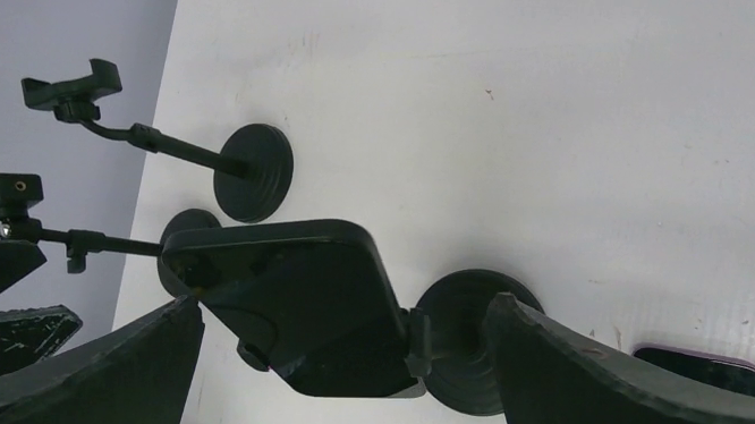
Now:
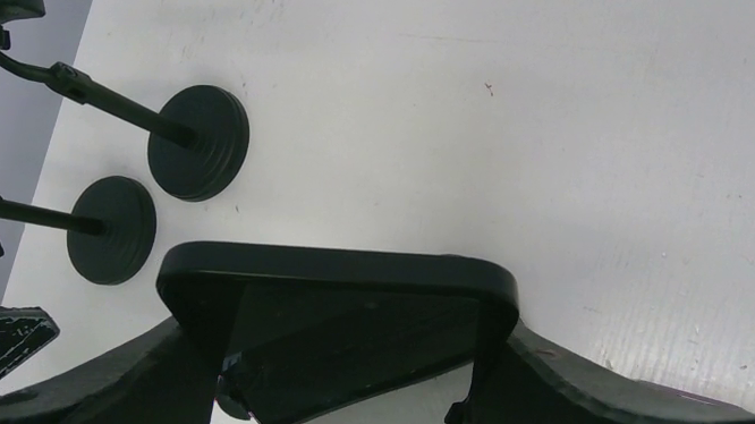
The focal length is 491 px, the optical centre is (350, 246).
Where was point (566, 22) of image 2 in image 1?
[552, 24]
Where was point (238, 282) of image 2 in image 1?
[208, 248]
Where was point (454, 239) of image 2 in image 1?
[469, 231]
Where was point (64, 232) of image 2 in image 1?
[155, 261]
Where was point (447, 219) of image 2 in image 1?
[462, 214]
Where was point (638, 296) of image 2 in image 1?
[639, 265]
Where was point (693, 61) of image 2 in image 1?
[671, 42]
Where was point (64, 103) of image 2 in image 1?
[147, 155]
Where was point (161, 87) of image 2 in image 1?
[220, 131]
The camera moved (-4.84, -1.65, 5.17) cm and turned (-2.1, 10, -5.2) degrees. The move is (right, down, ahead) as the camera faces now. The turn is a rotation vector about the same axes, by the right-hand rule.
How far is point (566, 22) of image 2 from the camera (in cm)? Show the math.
In image 1: (552, 24)
Lens distortion: small
With the camera's turn undone = (552, 24) rotated by (2.1, -10, 5.2) degrees = (479, 30)
Shift in x = 479 − 566 = -87 px
Pixels from centre = 479 − 350 = 129 px
Depth = (focal length × move right − pixels from centre × move ahead) ÷ shift = (491 × (-4.84) − 129 × 5.17) ÷ (-87) = (-2376.44 − 666.93) ÷ (-87) = -3043.37 ÷ (-87) = 35.0 cm
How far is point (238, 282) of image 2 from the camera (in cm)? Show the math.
In image 1: (208, 248)
Lens distortion: small
With the camera's turn undone = (208, 248) rotated by (2.1, -10, 5.2) degrees = (110, 212)
Shift in x = 110 − 238 = -128 px
Pixels from centre = 110 − 350 = -240 px
Depth = (focal length × move right − pixels from centre × move ahead) ÷ shift = (491 × (-4.84) − (-240) × 5.17) ÷ (-128) = (-2376.44 − (-1240.8)) ÷ (-128) = -1135.64 ÷ (-128) = 8.9 cm
